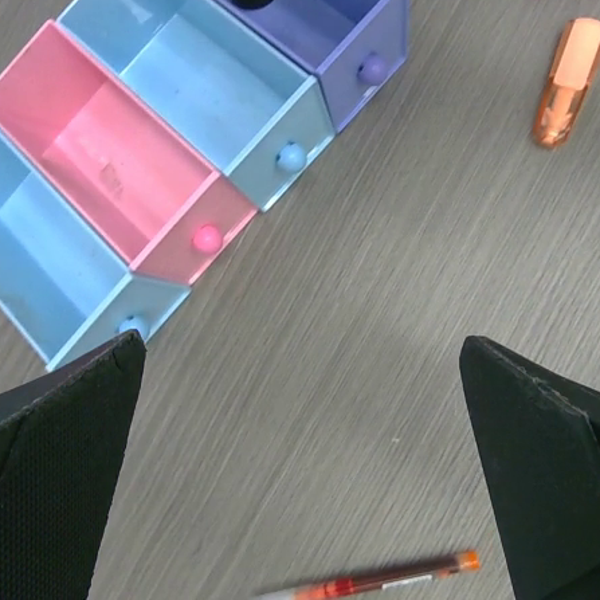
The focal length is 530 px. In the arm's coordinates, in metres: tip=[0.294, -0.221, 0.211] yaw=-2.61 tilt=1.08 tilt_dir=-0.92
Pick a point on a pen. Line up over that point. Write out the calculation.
Pen: pixel (427, 572)
Going straight down, the gripper lands at: (376, 365)
Error right in the picture ~ 0.028 m
Error up in the picture ~ -0.121 m
Picture right, in the arm's axes = (cos(yaw), sin(yaw)) = (cos(-2.61), sin(-2.61)) = (-0.862, -0.507)
Picture up, in the arm's axes = (-sin(yaw), cos(yaw)) = (0.507, -0.862)
Move = error right * picture right + error up * picture up = 0.028 * (-0.862, -0.507) + (-0.121) * (0.507, -0.862) = (-0.085, 0.090) m
Goal = tip + move = (0.294, -0.221) + (-0.085, 0.090) = (0.209, -0.131) m
Length of the move = sqrt((-0.085)**2 + 0.090**2) = 0.124 m
Lined up before the move (within 0.02 m)? 0.124 >= 0.02, so no
